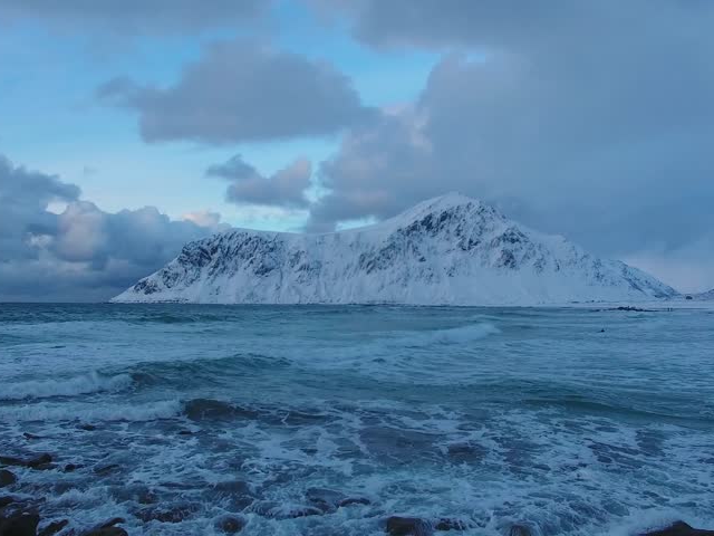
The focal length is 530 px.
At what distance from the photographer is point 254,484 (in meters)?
9.63

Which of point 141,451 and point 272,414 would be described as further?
point 272,414

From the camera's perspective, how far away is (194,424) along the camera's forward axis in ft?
46.0

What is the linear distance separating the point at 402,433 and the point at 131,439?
644cm

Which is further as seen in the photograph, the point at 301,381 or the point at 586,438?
the point at 301,381

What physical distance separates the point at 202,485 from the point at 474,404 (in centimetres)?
960

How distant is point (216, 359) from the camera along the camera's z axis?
2567 centimetres

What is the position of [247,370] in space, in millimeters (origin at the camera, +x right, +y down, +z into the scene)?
(-4893, 4563, 23747)

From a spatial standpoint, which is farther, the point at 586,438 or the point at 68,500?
the point at 586,438

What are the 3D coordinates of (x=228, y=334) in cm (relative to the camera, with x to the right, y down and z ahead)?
(-1085, 562, 4490)

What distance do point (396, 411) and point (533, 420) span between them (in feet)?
12.6

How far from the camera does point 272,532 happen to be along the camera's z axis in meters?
7.72

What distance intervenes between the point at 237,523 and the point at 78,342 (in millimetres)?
30355

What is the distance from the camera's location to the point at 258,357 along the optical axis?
2689cm

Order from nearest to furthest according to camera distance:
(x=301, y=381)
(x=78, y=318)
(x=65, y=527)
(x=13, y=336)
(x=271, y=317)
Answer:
(x=65, y=527), (x=301, y=381), (x=13, y=336), (x=78, y=318), (x=271, y=317)

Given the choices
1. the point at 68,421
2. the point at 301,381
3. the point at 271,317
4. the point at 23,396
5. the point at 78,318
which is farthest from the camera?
the point at 271,317

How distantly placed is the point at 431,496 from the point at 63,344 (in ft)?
97.9

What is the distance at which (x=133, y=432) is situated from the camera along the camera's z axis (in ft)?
43.0

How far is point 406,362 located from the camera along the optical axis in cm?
2759

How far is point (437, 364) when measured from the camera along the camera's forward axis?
26897 millimetres

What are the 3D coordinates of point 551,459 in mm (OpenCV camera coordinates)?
(4087, 4026, 11242)

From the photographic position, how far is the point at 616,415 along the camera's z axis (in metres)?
15.4

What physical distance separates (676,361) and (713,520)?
2251cm
